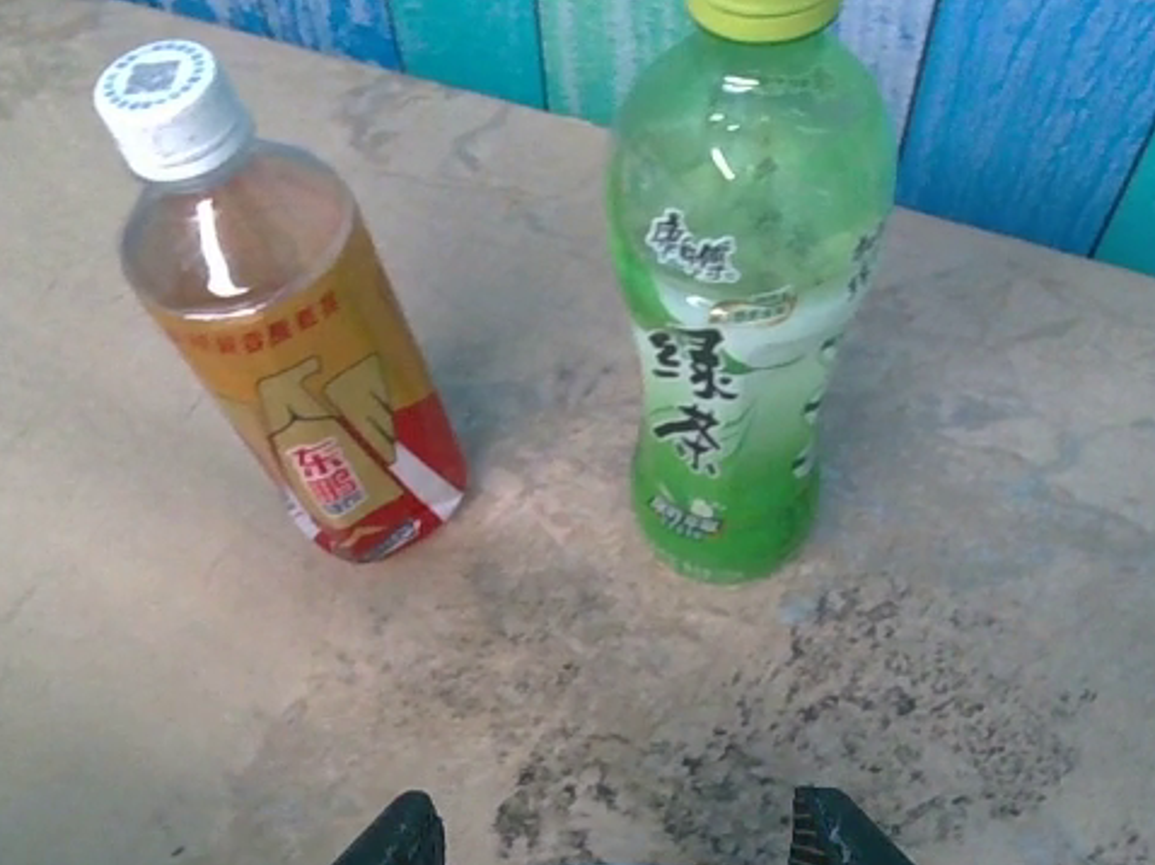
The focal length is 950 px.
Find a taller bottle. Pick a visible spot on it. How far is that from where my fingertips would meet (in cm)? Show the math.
Where the fingertips would meet: pixel (621, 841), depth ≈ 9.6 cm
Taller bottle: pixel (755, 151), depth ≈ 19.2 cm
Ahead = object depth − fingertip depth = 19.2 − 9.6 = 9.6 cm
Right of the fingertips ≈ 2.9 cm
Down from the fingertips ≈ -10.7 cm
Distance = √(ahead² + right² + down²) = √(9.6² + 2.9² + (-10.7)²) = 14.7 cm
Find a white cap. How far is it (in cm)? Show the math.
Position in the image: (167, 102)
Opposite edges: (137, 50), (206, 169)
Apparent size = √((206 − 137)² + (169 − 50)²) = 138 px
Physical size ≈ 3.2 cm
Depth = focal length × physical size / apparent size = 950 × 3.2 / 138 = 22.0 cm
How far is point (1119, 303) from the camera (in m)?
0.40
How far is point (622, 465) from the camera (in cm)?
37.5
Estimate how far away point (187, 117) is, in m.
0.21
